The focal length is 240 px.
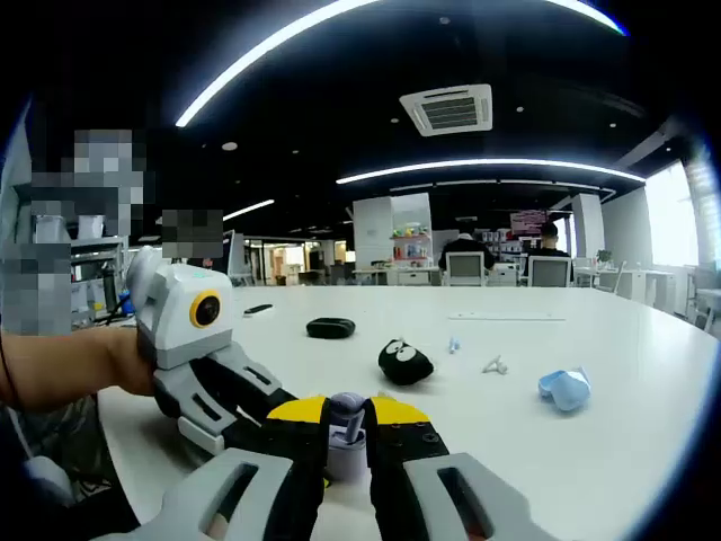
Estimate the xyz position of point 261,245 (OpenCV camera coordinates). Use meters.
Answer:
(-2.228, -1.014, 5.571)

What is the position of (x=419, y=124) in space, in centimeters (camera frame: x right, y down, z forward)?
(77.0, -182.5, 215.9)

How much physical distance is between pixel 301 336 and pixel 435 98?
7.956 feet

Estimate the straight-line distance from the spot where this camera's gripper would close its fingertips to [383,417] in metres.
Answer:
0.04

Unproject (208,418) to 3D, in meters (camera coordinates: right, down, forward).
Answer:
(-0.088, 0.082, 0.110)

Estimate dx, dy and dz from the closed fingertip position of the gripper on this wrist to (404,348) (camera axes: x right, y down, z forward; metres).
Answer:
(0.047, 0.013, 0.121)

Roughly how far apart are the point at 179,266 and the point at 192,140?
130.88 inches

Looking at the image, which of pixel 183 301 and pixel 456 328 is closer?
pixel 183 301

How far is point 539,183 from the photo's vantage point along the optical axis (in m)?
3.67

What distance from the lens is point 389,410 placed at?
92mm

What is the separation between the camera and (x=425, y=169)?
157.12 inches

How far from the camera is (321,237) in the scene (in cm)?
568.7

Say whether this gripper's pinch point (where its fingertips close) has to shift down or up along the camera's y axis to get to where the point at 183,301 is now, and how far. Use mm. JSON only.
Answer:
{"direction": "up", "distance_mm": 45}

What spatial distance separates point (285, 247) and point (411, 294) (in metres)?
5.22

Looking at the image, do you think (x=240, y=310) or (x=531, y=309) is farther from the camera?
(x=240, y=310)

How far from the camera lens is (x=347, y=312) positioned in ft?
2.03

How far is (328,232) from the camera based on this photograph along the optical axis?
5.66 metres

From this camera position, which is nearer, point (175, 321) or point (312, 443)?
point (312, 443)

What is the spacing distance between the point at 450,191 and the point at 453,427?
5.71 metres

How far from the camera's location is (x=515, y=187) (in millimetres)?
4182

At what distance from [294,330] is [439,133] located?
2.91 meters

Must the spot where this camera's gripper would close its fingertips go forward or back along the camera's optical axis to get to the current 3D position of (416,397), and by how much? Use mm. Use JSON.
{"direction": "forward", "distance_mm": 83}

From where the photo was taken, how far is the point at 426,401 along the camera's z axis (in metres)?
0.20

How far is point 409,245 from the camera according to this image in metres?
3.97

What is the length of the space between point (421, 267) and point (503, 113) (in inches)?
96.74

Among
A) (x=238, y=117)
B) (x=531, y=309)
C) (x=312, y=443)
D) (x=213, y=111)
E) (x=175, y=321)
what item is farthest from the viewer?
(x=238, y=117)

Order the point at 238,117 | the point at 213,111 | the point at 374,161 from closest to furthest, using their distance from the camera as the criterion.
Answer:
1. the point at 213,111
2. the point at 238,117
3. the point at 374,161
